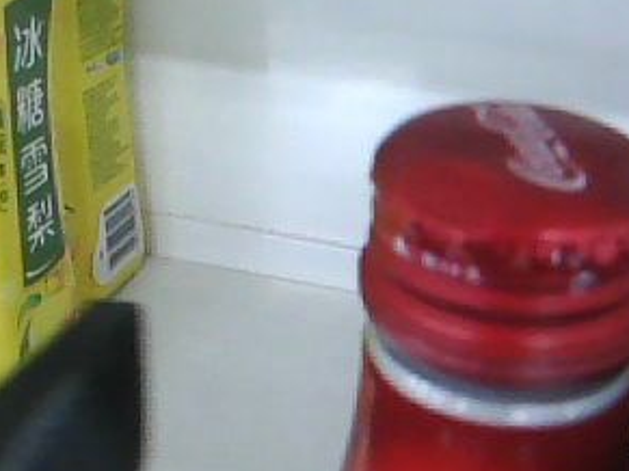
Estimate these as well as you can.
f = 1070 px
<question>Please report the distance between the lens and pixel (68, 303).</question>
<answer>37.3 cm</answer>
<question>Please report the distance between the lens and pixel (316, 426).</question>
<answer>36.2 cm</answer>
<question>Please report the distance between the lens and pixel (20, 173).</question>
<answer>33.0 cm</answer>
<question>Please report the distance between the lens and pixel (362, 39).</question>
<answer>38.6 cm</answer>
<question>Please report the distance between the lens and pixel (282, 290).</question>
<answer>43.7 cm</answer>
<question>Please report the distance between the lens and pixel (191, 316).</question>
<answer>41.8 cm</answer>
